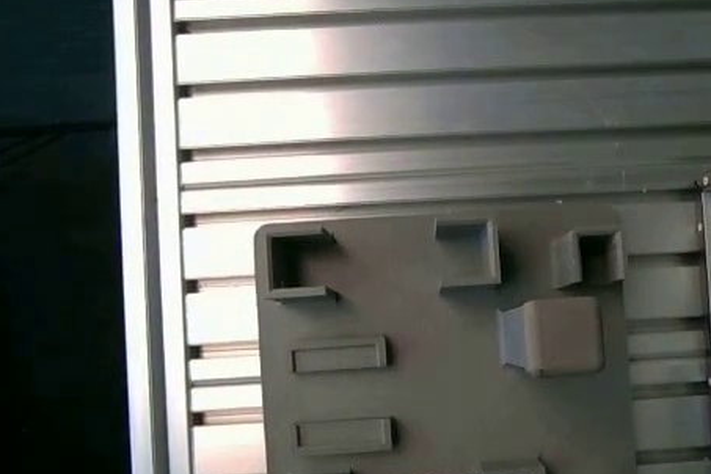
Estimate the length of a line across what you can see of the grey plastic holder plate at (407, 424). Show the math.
True size ≈ 21.5 cm
Edge pixels: (264, 399), (626, 374)
Size in the image = √((626 - 264)² + (399 - 374)²) = 363 px
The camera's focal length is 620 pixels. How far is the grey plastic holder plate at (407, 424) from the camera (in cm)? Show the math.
Distance = focal length × true size / size in the image = 620 × 21.5 / 363 = 36.7 cm
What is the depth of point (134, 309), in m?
0.373
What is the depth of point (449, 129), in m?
0.379
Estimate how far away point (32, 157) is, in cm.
118.9
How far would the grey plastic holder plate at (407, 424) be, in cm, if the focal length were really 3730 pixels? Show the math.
Distance = focal length × true size / size in the image = 3730 × 21.5 / 363 = 220.9 cm
